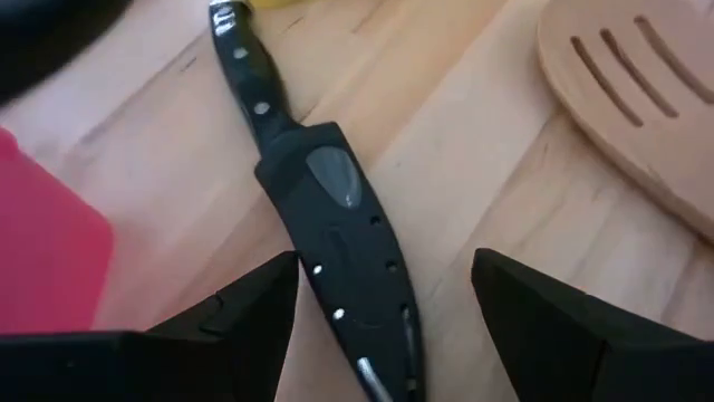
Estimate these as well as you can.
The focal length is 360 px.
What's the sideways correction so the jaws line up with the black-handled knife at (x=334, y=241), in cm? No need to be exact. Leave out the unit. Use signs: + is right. -2
